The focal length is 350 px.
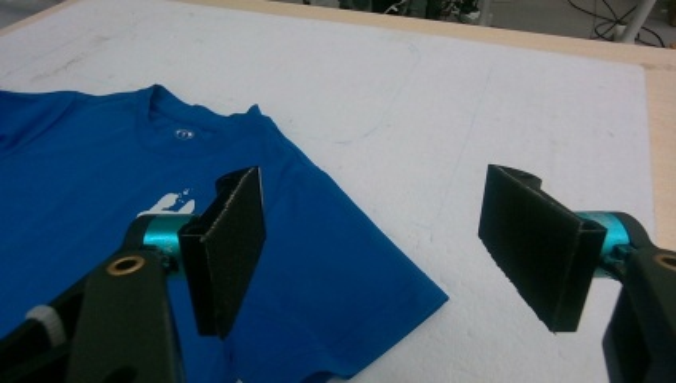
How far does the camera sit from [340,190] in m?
0.240

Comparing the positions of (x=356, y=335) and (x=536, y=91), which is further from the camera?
(x=536, y=91)

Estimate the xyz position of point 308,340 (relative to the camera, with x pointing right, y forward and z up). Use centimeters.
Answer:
(-1.5, 18.0, -7.8)

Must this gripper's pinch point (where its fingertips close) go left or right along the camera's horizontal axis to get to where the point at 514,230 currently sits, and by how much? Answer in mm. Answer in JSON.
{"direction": "right", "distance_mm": 37}

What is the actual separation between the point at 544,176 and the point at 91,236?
1.048 ft

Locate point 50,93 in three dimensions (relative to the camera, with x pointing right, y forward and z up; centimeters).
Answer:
(-30.8, 36.9, 10.5)

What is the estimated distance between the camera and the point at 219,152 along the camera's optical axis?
282 mm

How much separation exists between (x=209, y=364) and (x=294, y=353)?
4.3 cm

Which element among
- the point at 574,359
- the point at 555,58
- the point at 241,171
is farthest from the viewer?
the point at 555,58

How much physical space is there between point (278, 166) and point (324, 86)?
0.119 meters

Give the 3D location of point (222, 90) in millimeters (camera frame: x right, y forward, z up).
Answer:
(-118, 355, 103)

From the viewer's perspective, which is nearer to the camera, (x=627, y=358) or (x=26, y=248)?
(x=627, y=358)

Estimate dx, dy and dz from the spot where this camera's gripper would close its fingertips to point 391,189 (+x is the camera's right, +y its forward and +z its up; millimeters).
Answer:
(29, 134, 8)

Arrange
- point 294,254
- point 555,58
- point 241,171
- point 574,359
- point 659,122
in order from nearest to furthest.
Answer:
point 241,171 < point 574,359 < point 294,254 < point 659,122 < point 555,58

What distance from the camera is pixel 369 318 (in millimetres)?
185

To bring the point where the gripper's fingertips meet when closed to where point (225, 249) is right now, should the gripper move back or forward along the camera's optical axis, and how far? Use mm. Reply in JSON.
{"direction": "back", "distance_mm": 32}

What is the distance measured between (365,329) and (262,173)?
0.137m

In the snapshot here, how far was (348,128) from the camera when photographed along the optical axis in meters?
0.295

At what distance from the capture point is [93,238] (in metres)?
0.239

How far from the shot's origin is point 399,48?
375mm

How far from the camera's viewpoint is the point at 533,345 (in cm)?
17.1

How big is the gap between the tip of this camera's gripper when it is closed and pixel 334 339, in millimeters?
99

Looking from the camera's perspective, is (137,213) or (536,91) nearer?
(137,213)

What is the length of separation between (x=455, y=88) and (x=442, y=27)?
0.124m

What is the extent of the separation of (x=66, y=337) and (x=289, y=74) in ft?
1.095

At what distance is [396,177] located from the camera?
25.3 cm

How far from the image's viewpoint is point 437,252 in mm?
210
